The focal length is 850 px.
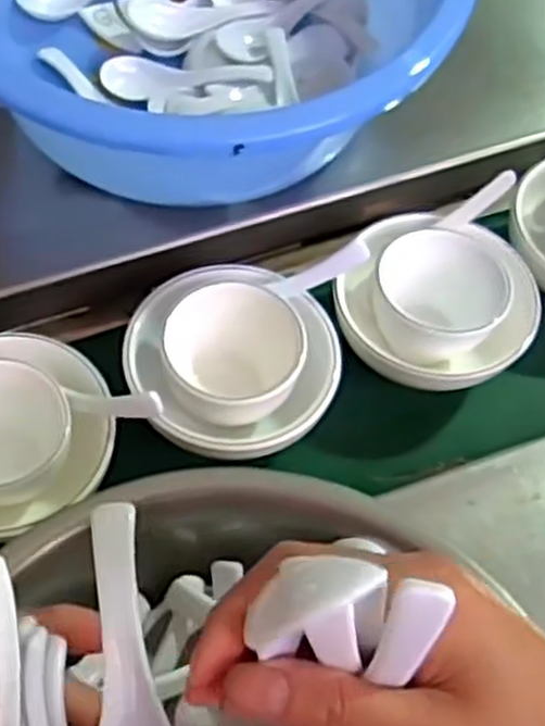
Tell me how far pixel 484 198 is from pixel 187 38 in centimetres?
22.7

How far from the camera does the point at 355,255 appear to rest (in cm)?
48.2

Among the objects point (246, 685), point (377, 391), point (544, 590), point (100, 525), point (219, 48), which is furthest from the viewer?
point (219, 48)

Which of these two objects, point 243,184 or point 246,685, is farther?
point 243,184

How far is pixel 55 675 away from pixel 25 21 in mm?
477

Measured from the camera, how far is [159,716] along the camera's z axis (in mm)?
251

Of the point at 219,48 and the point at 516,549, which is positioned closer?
the point at 516,549

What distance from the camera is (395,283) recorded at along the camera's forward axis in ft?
1.765

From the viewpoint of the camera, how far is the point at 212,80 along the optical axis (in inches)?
22.15

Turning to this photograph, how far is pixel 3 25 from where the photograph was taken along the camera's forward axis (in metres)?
0.578

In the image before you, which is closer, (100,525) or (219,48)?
(100,525)

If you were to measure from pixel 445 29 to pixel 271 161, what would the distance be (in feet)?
0.406

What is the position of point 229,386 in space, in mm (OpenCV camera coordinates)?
(-26, 14, 505)

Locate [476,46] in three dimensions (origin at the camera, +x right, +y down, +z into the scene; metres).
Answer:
(0.145, -0.228, 0.632)

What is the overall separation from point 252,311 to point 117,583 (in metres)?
0.270

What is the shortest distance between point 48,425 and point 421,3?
340mm

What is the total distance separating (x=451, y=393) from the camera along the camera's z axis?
523 mm

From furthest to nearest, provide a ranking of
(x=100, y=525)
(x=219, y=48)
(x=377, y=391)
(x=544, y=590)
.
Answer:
1. (x=219, y=48)
2. (x=377, y=391)
3. (x=544, y=590)
4. (x=100, y=525)

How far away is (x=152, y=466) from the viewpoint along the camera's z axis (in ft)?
1.658

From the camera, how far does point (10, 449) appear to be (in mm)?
464

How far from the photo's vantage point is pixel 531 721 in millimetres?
230

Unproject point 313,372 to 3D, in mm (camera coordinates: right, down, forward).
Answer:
(23, 5, 491)

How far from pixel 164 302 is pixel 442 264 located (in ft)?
0.556
